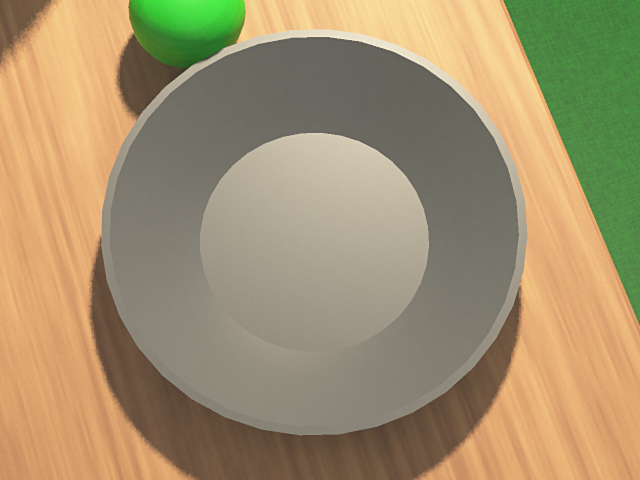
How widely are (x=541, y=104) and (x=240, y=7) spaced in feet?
0.388

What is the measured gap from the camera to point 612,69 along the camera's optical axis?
4.470 feet

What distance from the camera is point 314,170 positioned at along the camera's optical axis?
49.3 centimetres

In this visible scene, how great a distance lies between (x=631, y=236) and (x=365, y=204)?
2.856 ft

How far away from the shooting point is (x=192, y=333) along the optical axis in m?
0.466

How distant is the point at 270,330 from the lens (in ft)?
1.558

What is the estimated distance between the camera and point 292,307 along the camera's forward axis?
477 mm

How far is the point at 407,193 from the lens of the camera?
49.0cm

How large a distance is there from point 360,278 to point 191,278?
6.0 cm

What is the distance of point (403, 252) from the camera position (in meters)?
0.483

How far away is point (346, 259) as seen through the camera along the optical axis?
48.3cm

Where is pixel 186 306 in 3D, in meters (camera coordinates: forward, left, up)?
(0.471, 0.047, -0.023)

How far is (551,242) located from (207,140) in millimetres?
131

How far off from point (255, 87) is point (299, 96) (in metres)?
0.017

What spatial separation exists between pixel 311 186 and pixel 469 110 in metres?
0.063

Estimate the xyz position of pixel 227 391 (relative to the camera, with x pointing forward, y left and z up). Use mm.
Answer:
(453, 31, -51)

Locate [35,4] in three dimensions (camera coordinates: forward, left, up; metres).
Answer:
(0.517, 0.109, 0.091)

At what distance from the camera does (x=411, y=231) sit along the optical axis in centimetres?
48.6
